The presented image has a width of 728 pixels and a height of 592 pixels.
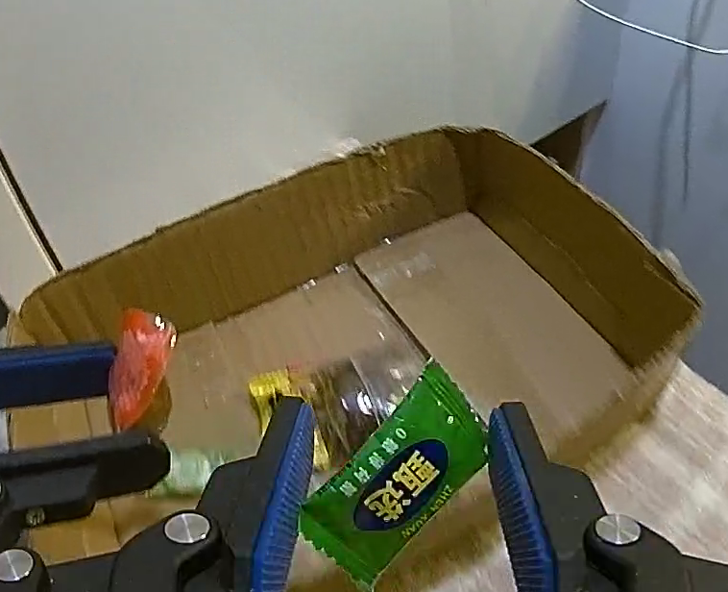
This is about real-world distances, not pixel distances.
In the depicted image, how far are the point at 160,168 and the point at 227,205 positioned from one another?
10.9 centimetres

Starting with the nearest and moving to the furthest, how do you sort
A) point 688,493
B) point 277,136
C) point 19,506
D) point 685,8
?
point 19,506 < point 688,493 < point 277,136 < point 685,8

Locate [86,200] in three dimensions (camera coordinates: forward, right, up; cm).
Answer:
(33.1, -17.0, 5.6)

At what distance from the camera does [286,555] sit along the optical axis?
3.49 inches

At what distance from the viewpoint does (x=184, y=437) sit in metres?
0.254

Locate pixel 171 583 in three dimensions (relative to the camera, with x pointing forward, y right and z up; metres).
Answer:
(0.069, -0.026, -0.038)

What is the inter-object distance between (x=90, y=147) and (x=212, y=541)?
29.9cm

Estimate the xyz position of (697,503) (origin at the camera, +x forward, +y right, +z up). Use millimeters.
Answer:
(213, 141, -91)

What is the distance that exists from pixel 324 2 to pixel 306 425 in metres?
0.326

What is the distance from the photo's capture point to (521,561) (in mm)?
86

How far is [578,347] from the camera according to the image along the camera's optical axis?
0.881ft

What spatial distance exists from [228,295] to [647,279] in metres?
0.200

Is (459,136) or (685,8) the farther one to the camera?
(685,8)

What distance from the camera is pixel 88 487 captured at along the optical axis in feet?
0.405

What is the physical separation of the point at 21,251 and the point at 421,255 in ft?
0.773

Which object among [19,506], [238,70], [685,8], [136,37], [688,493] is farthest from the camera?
[685,8]

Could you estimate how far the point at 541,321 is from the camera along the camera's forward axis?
0.923 ft

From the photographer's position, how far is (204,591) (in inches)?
2.83

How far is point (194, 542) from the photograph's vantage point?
0.252 ft

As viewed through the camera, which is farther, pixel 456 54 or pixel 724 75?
pixel 724 75

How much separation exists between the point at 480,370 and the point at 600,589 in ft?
0.644

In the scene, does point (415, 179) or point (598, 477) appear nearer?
point (598, 477)

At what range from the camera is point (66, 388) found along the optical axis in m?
0.161
